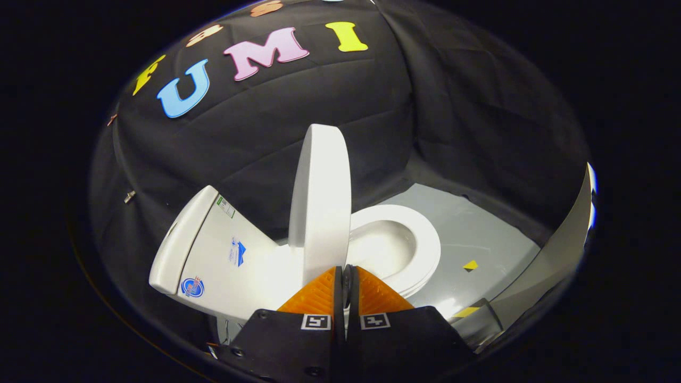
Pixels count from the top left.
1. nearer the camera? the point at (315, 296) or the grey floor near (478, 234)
The point at (315, 296).
